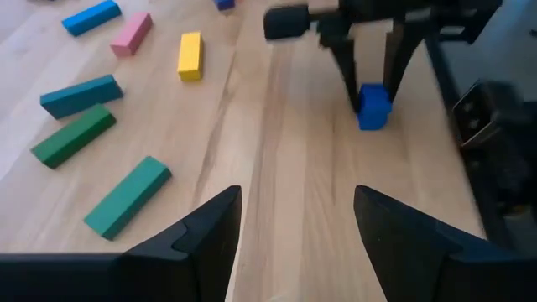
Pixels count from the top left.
Which way does the green bar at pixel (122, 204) travel if it's shoved inward, toward the photo's middle, right or left?
Answer: Right.
If the image is read out row by row starting from the top, is the green bar reached before the red block at pixel (126, 44)?
Answer: No.
Which fits the blank to make this true, farther from or closer to: 'the green bar is ___ the camera than the red block at pixel (126, 44)'?
Answer: Closer to.
Pulling the green bar toward the side edge of the photo it's closest to: left or right?
Answer: Left.
